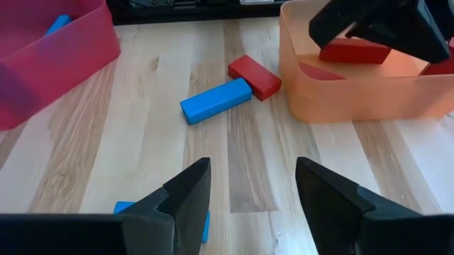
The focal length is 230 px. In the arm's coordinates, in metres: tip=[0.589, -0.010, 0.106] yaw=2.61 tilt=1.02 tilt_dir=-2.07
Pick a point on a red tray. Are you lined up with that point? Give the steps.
Red tray: pixel (56, 52)
Where the gripper would land if lowered vertically: (249, 225)
Error right in the image: about -0.198 m
Error up in the image: about 0.159 m
Image right, in the arm's axes = (cos(yaw), sin(yaw)) = (cos(2.61), sin(2.61)) = (-0.862, 0.507)
Image up, in the arm's axes = (-sin(yaw), cos(yaw)) = (-0.507, -0.862)
Move = error right * image right + error up * image up = -0.198 * (-0.862, 0.507) + 0.159 * (-0.507, -0.862) = (0.090, -0.237) m
Target = tip + move = (0.589, -0.010) + (0.090, -0.237) = (0.679, -0.247) m
Distance to move = sqrt(0.090^2 + (-0.237)^2) = 0.254 m
Lined up (within 0.02 m)? 0.254 >= 0.02, so no
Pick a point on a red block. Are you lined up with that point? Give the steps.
Red block: pixel (253, 75)
Where the gripper would land if lowered vertically: (249, 225)
Error right in the image: about 0.011 m
Error up in the image: about 0.156 m
Image right, in the arm's axes = (cos(yaw), sin(yaw)) = (cos(2.61), sin(2.61)) = (-0.862, 0.507)
Image up, in the arm's axes = (-sin(yaw), cos(yaw)) = (-0.507, -0.862)
Move = error right * image right + error up * image up = 0.011 * (-0.862, 0.507) + 0.156 * (-0.507, -0.862) = (-0.089, -0.129) m
Target = tip + move = (0.589, -0.010) + (-0.089, -0.129) = (0.500, -0.139) m
Distance to move = sqrt((-0.089)^2 + (-0.129)^2) = 0.157 m
Lined up (within 0.02 m)? 0.157 >= 0.02, so no
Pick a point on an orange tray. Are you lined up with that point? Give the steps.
Orange tray: pixel (354, 96)
Where the gripper would land if lowered vertically: (249, 225)
Error right in the image: about 0.101 m
Error up in the image: about 0.101 m
Image right, in the arm's axes = (cos(yaw), sin(yaw)) = (cos(2.61), sin(2.61)) = (-0.862, 0.507)
Image up, in the arm's axes = (-sin(yaw), cos(yaw)) = (-0.507, -0.862)
Move = error right * image right + error up * image up = 0.101 * (-0.862, 0.507) + 0.101 * (-0.507, -0.862) = (-0.138, -0.036) m
Target = tip + move = (0.589, -0.010) + (-0.138, -0.036) = (0.451, -0.046) m
Distance to move = sqrt((-0.138)^2 + (-0.036)^2) = 0.143 m
Lined up (within 0.02 m)? 0.143 >= 0.02, so no
